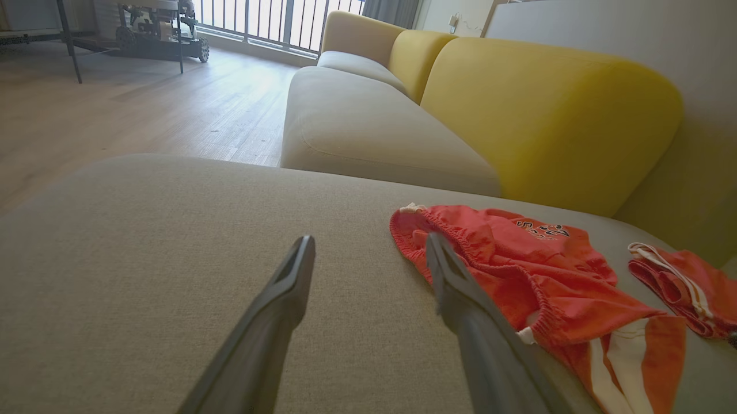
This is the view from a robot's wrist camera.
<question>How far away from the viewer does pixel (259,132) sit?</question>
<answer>Estimated at 138.5 cm.</answer>
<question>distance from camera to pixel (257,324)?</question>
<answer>The camera is 6.9 cm from pixel (257,324).</answer>
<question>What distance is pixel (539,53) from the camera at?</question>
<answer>It's 76.7 cm away.</answer>
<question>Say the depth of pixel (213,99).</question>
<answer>159.2 cm from the camera.</answer>
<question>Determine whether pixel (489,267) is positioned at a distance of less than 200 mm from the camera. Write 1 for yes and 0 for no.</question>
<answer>0</answer>
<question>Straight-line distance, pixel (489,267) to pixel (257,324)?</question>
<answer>Around 24.1 cm.</answer>
